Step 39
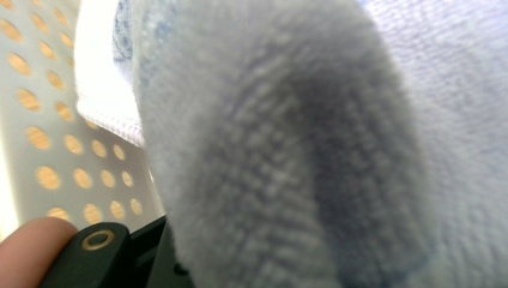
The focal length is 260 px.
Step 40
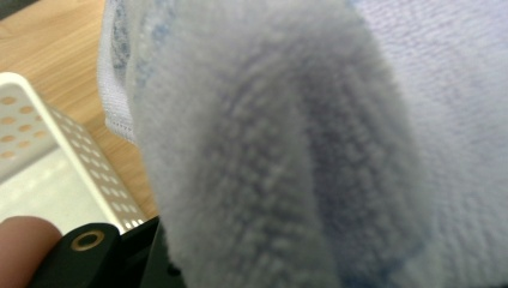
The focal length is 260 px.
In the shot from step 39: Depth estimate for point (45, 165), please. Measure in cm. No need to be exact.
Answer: Roughly 9cm from the viewpoint.
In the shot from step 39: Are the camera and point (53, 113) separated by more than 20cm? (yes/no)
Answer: no
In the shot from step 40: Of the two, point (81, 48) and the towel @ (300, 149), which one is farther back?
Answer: Point (81, 48).
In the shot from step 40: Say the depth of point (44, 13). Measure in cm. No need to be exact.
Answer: About 28cm.
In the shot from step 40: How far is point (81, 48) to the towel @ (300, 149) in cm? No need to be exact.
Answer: It's about 31cm.
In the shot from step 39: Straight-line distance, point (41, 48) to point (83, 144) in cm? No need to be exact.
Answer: ~5cm
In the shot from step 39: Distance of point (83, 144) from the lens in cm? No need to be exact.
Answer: I'd estimate 10cm.
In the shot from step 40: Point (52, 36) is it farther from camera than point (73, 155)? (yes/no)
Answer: yes
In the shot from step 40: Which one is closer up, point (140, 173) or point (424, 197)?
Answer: That's point (424, 197).
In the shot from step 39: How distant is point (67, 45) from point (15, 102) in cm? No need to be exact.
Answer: Somewhere around 5cm.
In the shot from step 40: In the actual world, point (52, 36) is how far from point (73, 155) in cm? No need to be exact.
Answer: 19cm or so.
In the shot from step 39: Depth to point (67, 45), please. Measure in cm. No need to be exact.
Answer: Estimated at 12cm.
